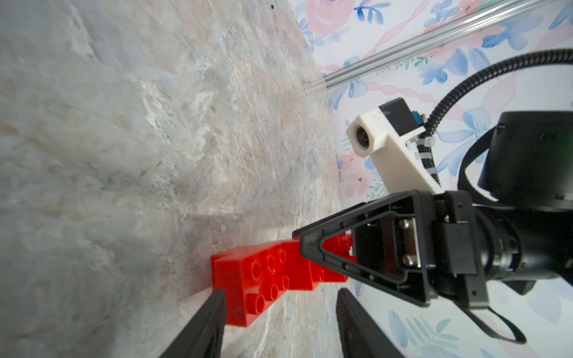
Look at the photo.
Q1. Say whether the red assembly is left of the gripper. Reply YES or NO.
A1. YES

Q2. How far forward, along the gripper's axis, is the red assembly from the tips of the jaws? Report lengths in centimetres. Number only.
A2. 1.7

